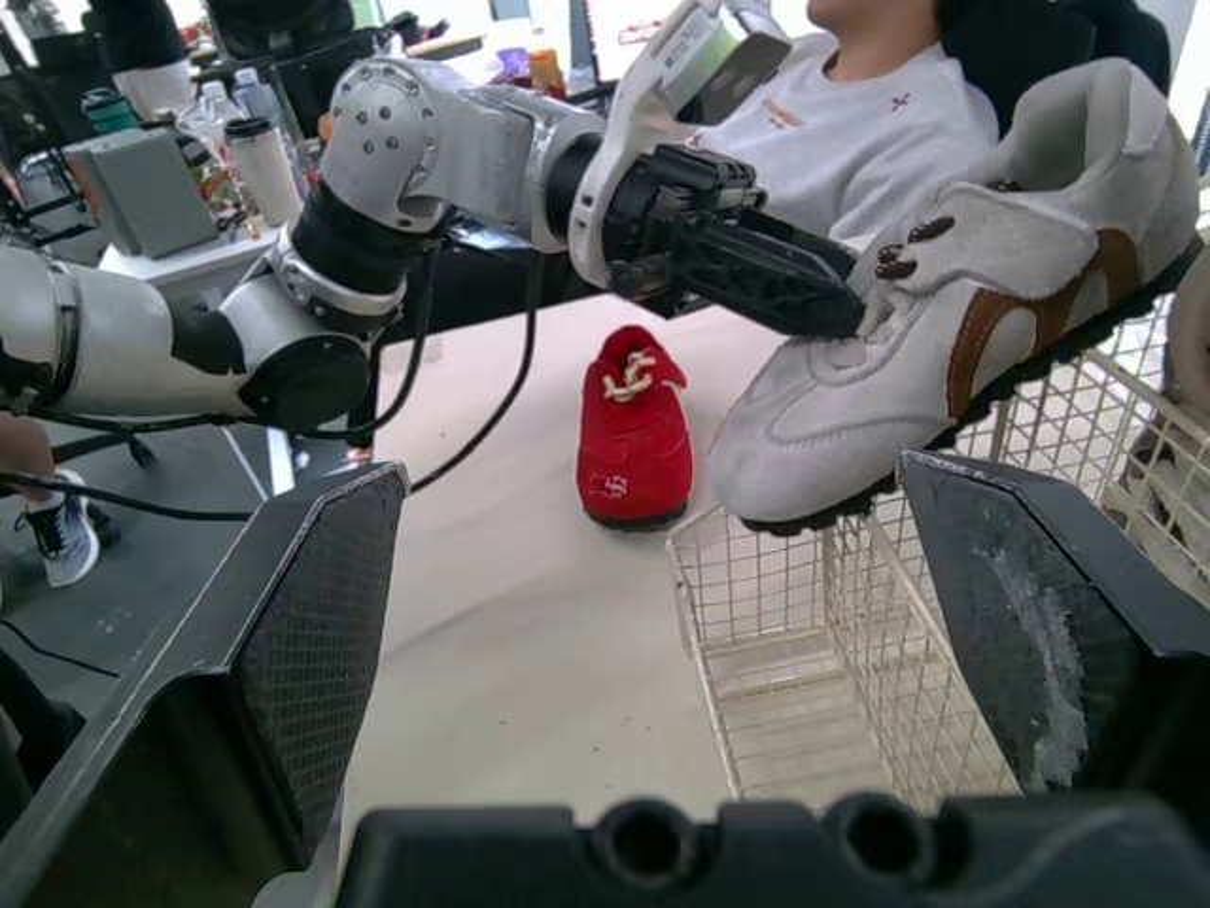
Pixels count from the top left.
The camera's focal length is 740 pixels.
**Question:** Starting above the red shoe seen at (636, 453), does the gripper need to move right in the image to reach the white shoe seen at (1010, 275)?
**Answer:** yes

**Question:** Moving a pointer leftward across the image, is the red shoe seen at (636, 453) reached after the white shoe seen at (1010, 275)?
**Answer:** yes

